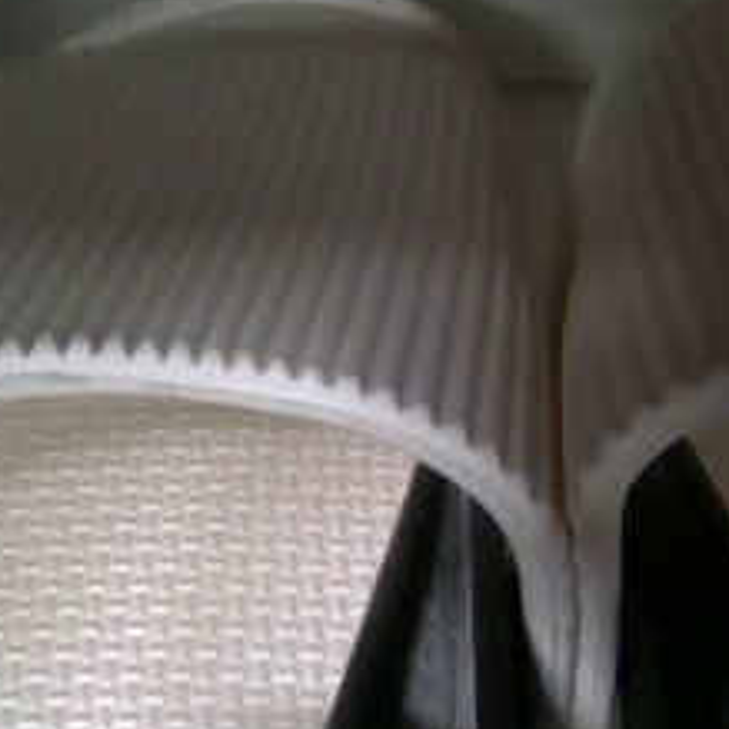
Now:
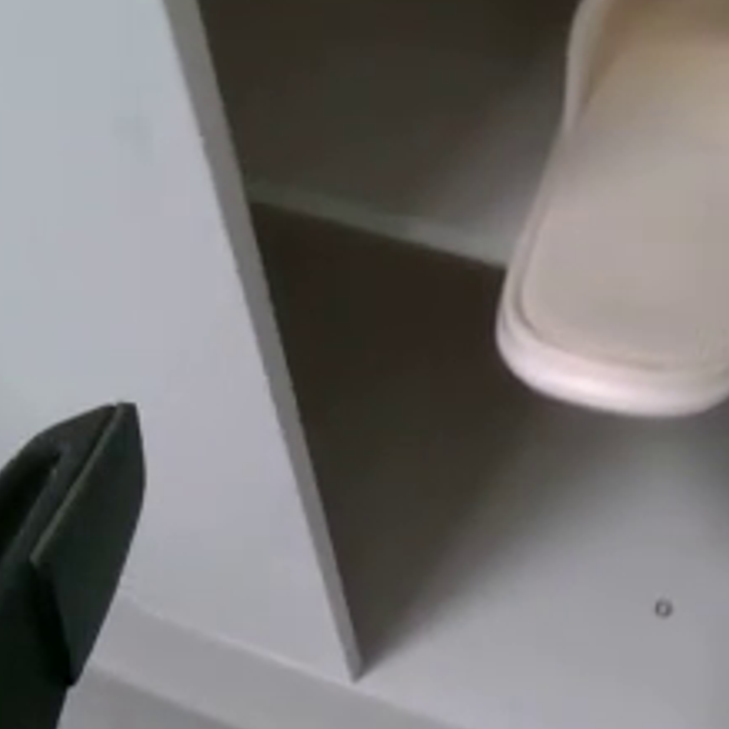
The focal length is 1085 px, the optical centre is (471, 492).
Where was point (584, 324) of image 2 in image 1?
out of view
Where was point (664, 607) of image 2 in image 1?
out of view
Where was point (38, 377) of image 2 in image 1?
out of view
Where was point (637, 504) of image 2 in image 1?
out of view
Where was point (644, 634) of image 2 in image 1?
out of view
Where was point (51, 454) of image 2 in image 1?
on the gripper
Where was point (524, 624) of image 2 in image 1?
out of view
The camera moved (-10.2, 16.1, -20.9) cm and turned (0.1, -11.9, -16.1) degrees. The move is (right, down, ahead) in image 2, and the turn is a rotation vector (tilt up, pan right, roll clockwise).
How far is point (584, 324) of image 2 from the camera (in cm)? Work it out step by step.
Same point in image 1: out of view, so can't triangulate
Depth by eye ≈ 28.3 cm
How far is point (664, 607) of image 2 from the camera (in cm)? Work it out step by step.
Same point in image 1: out of view, so can't triangulate
Depth by eye ≈ 49.1 cm
